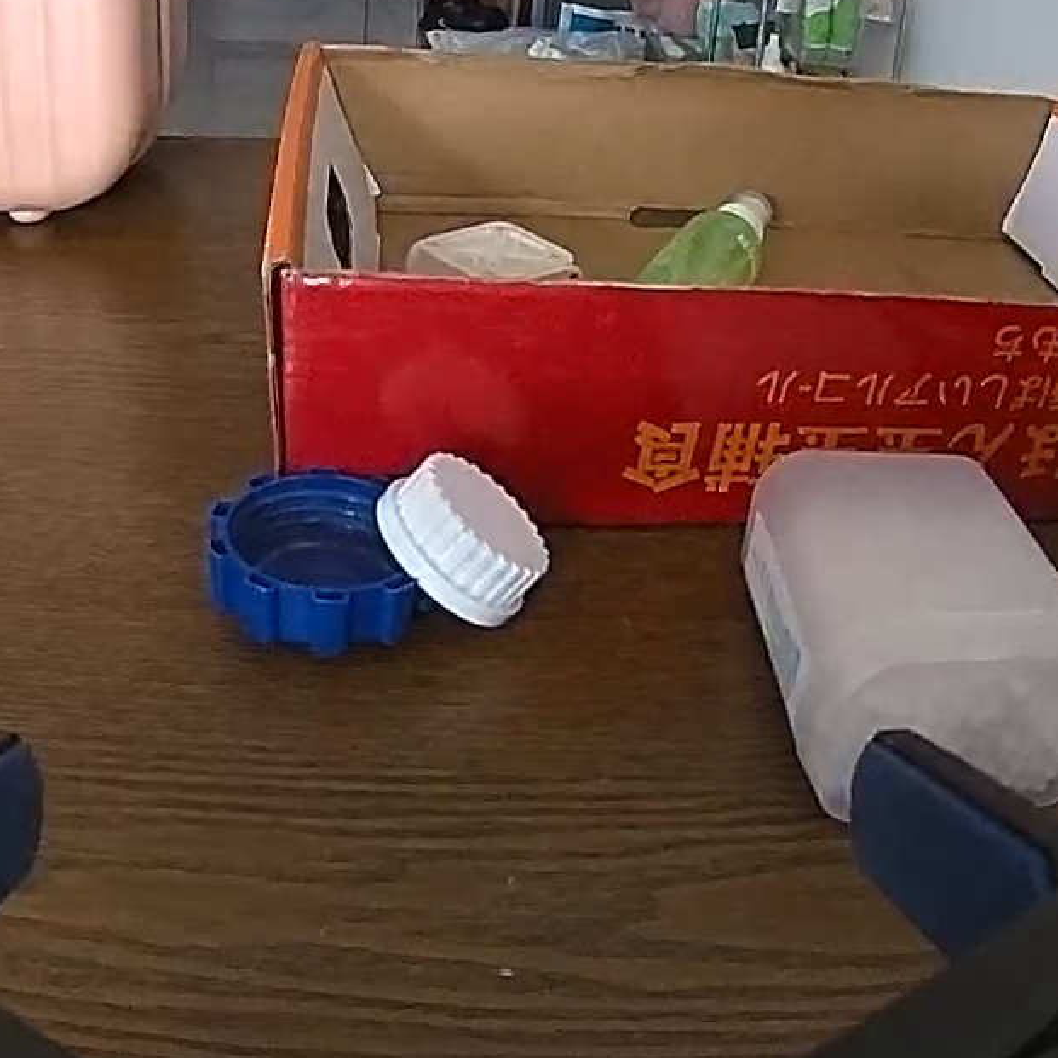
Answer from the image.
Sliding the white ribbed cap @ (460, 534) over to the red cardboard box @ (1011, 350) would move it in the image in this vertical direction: up.
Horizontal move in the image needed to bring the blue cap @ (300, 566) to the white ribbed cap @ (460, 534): right.
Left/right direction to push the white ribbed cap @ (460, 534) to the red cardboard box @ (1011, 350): right.
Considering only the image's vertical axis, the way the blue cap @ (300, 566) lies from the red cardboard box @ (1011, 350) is down.
